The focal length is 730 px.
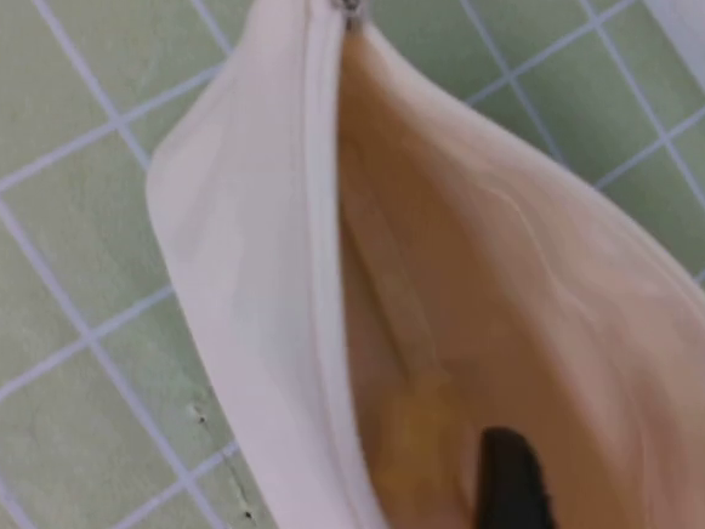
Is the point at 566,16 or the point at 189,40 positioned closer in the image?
the point at 189,40

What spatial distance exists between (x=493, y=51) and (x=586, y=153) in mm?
51

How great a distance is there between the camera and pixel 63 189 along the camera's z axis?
0.22 m

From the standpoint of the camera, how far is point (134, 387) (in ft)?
0.71

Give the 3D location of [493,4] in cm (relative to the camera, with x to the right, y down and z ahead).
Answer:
(5.1, -9.5, 27.2)

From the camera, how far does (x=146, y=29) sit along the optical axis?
0.770 ft

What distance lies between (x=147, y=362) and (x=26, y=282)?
0.134 ft

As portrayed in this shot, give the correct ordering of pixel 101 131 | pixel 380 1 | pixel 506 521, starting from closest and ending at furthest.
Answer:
pixel 506 521
pixel 101 131
pixel 380 1

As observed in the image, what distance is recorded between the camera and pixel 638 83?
0.933 feet

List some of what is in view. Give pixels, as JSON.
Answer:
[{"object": "eraser", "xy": [418, 445]}]

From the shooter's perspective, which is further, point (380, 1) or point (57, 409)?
point (380, 1)

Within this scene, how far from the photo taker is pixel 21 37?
0.734ft

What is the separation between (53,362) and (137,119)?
7.7 cm

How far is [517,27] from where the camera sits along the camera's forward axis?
0.27 m

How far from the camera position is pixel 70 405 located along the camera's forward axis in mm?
212

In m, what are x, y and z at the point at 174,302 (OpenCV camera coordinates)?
(-0.054, 0.012, 0.224)

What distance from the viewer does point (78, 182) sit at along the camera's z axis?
221 mm

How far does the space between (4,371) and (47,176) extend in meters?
0.06
